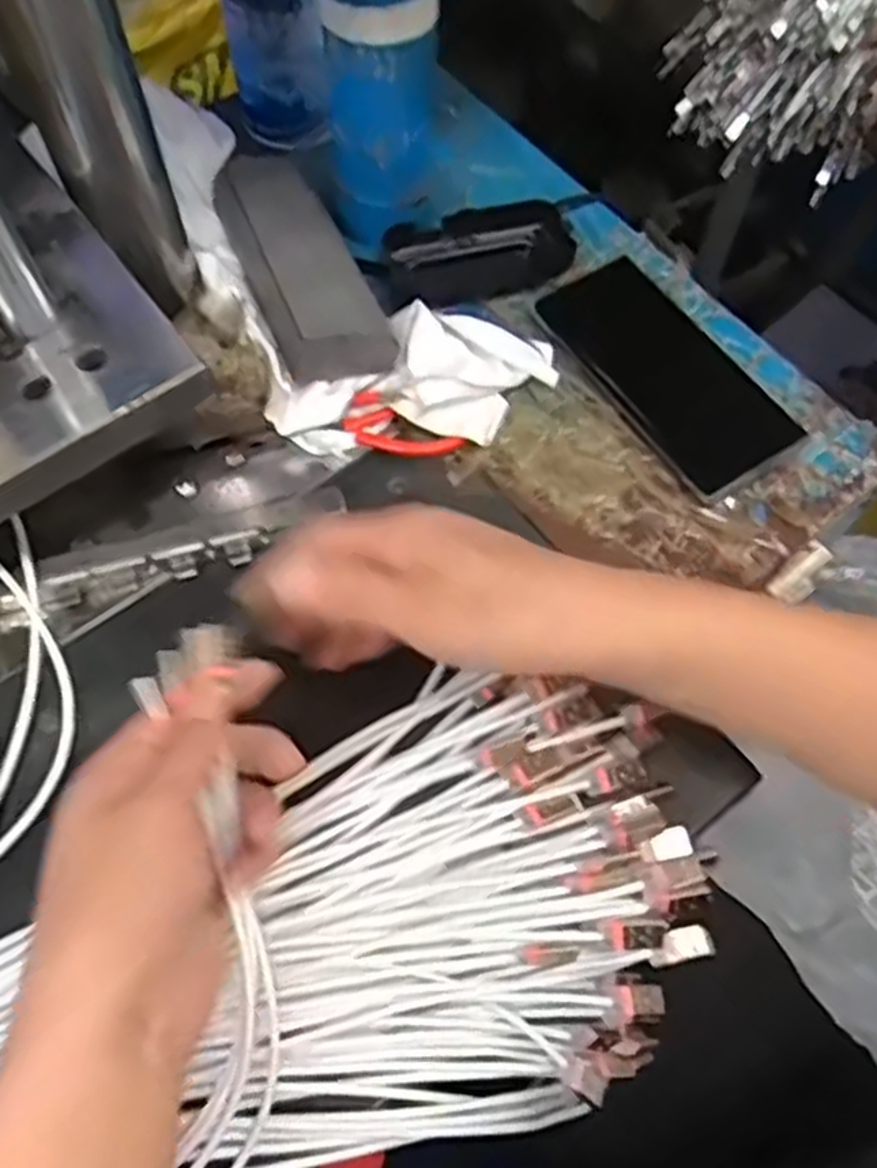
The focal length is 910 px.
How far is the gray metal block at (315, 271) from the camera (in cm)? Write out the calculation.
Edges: (248, 155), (351, 377)
True size ≈ 13.6 cm
Size in the image = √((351 - 248)² + (377 - 155)²) = 245 px
Depth = focal length · true size / size in the image = 910 · 13.6 / 245 = 50.5 cm
